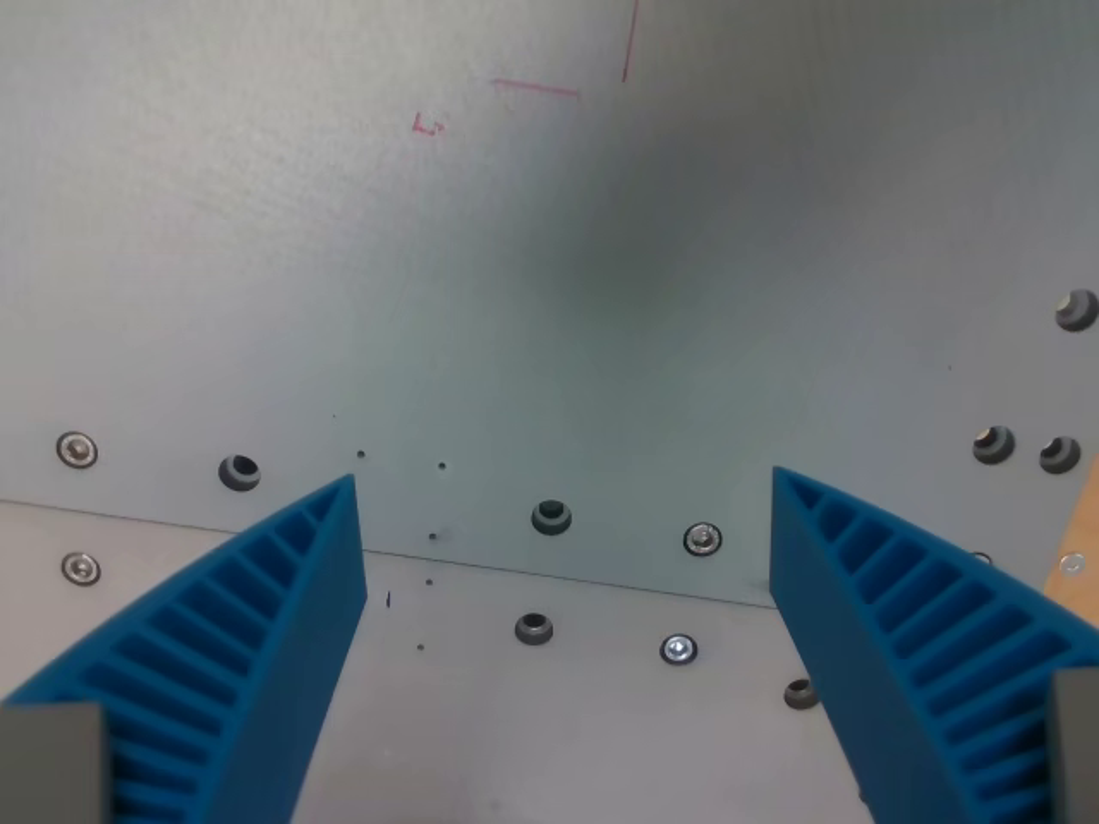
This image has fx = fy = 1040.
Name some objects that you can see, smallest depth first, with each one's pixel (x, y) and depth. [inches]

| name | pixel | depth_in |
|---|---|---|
| metal screw | [74, 448] | 18.2 |
| metal screw | [703, 538] | 18.9 |
| metal screw | [79, 569] | 19.1 |
| metal screw | [1072, 563] | 19.3 |
| metal screw | [679, 649] | 19.8 |

